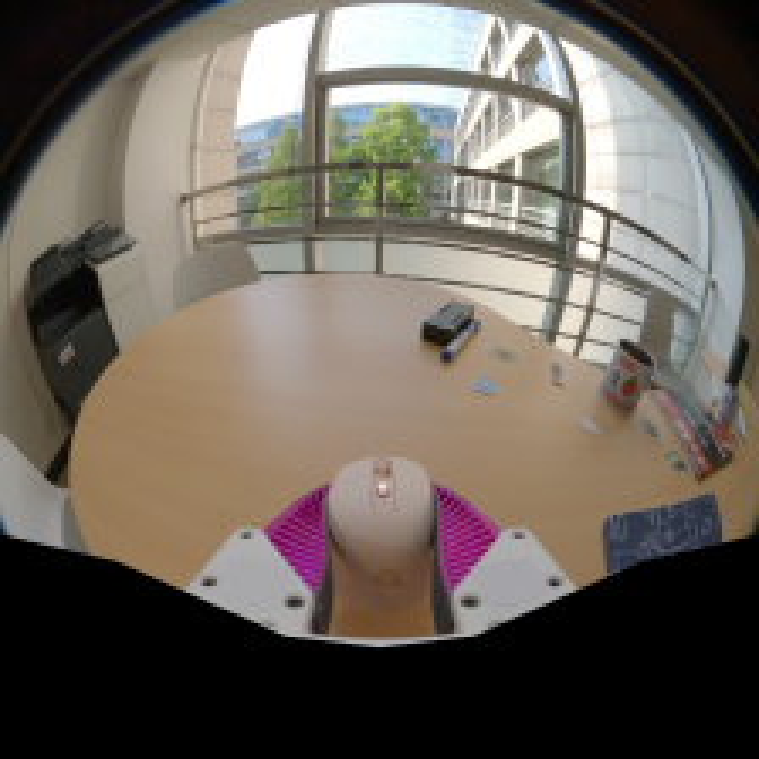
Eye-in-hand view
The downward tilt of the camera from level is 36 degrees.
